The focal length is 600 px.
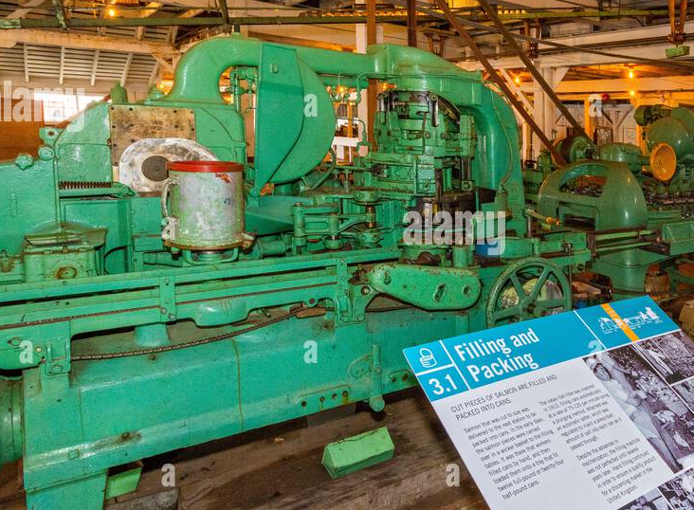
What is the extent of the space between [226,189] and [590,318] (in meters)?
1.41

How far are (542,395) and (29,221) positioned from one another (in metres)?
2.13

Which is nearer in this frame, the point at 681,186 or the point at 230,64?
the point at 230,64

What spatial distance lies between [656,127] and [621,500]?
17.7ft

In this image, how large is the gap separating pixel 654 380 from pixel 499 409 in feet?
1.82

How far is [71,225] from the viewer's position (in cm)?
265

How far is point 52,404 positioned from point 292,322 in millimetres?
902

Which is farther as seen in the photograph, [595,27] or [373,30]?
[595,27]

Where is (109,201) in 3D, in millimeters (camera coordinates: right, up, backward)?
(-969, 220, -2756)

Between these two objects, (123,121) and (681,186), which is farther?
(681,186)

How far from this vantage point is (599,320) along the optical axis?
1.64 metres

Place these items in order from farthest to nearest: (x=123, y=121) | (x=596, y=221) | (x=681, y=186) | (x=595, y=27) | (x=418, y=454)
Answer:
(x=595, y=27) > (x=681, y=186) > (x=596, y=221) > (x=418, y=454) > (x=123, y=121)

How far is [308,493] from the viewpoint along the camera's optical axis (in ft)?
9.42

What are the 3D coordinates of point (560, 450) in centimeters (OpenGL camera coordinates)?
(48, -44, -128)

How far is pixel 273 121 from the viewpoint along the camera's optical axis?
2972 millimetres

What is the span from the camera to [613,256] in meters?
4.39

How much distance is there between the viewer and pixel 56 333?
7.33 feet

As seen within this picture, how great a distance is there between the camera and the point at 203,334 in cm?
267

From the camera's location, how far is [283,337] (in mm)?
2636

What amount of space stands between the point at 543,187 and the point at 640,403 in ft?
13.3

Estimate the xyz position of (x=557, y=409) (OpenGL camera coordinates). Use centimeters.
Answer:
(51, -37, -137)

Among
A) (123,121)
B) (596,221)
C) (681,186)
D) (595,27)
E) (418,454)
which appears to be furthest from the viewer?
(595,27)

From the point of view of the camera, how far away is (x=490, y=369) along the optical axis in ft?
4.57
